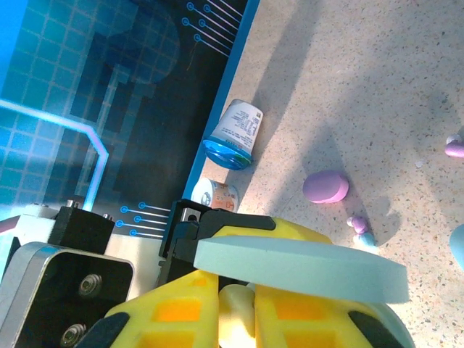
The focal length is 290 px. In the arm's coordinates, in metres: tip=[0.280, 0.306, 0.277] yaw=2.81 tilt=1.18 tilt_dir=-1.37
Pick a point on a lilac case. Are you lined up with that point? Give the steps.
Lilac case: at (325, 186)
Where the gripper would land if it went straight down: (237, 282)
Gap right in the picture ≈ -0.108 m, ignoring height (the point only appears right of the landing spot because of the viewpoint)
Gap up in the picture ≈ 0.139 m
Picture right, in the arm's axes = (cos(yaw), sin(yaw)) = (cos(2.81), sin(2.81)) = (-0.946, 0.326)
Picture up, in the arm's axes = (-sin(yaw), cos(yaw)) = (-0.326, -0.946)
Move = gap right × picture right + gap up × picture up = -0.108 × (-0.946, 0.326) + 0.139 × (-0.326, -0.946) = (0.057, -0.167) m
New position = tip + move = (0.280, 0.306) + (0.057, -0.167) = (0.337, 0.139) m
Length of the move = √(0.057² + (-0.167)²) = 0.176 m
Lined up (within 0.02 m)? 0.176 ≥ 0.02, so no
